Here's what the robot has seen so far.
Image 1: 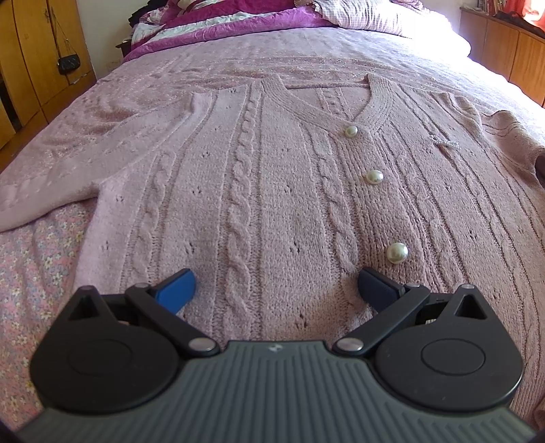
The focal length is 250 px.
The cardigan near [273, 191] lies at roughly 7.2 inches from the camera.
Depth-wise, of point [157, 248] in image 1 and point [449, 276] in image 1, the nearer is point [449, 276] in image 1.
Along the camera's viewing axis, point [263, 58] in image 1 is 18.7 inches out.
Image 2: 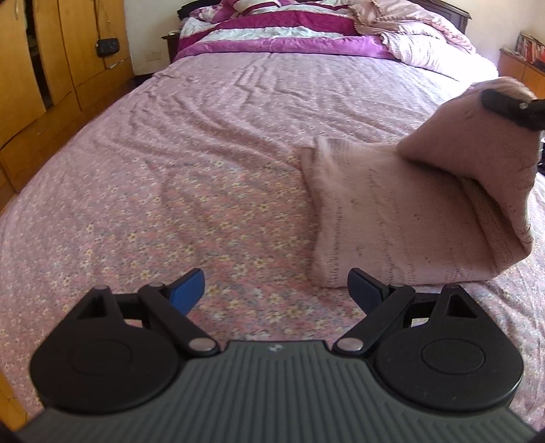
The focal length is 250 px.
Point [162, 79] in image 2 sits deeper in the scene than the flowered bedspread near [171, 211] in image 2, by 18.5 inches.
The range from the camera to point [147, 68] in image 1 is 27.0 inches.
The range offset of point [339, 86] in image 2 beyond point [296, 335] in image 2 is 16.5 inches.
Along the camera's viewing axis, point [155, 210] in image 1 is 6.9 inches out.
